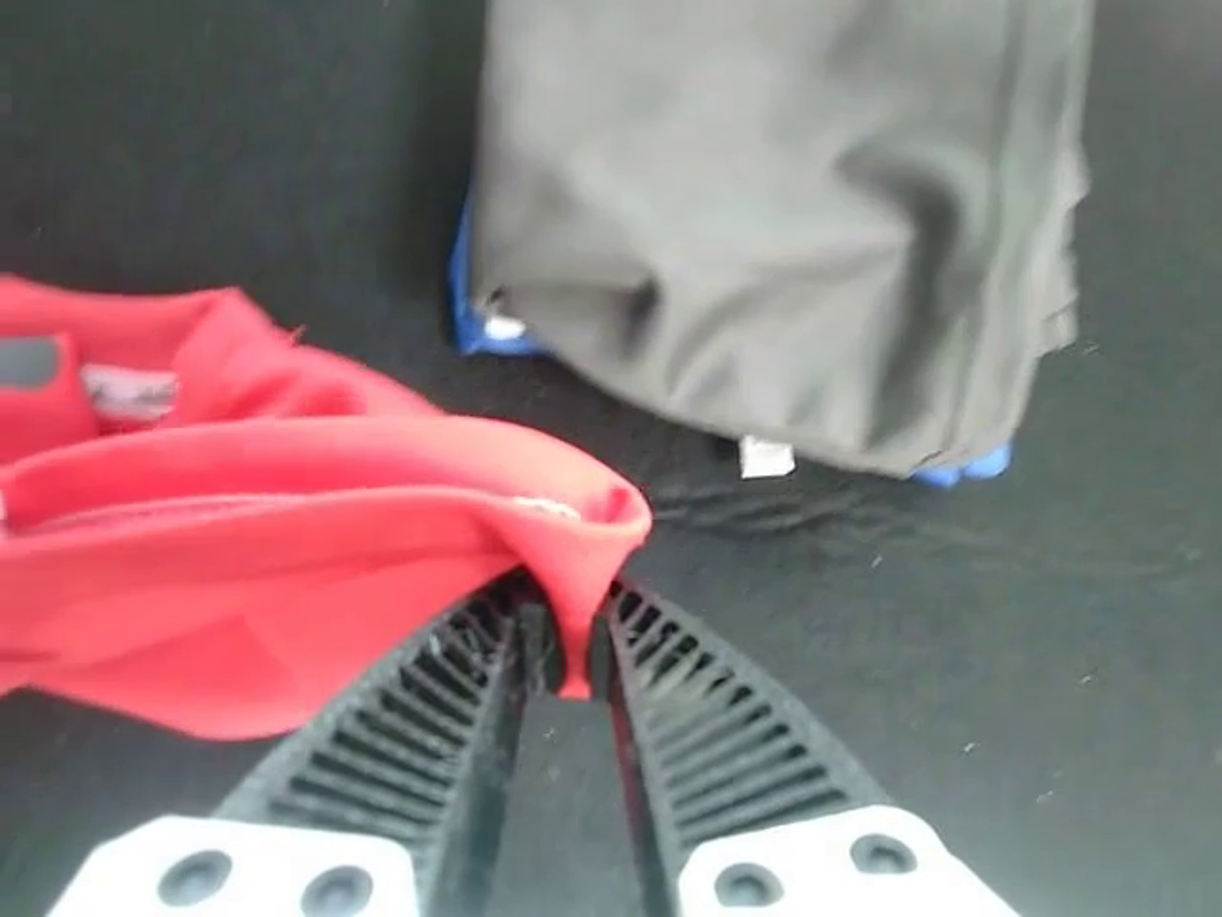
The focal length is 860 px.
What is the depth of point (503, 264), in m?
0.224
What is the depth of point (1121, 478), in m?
0.324
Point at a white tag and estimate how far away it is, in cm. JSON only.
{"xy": [760, 459], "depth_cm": 27.4}
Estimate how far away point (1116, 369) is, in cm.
33.9
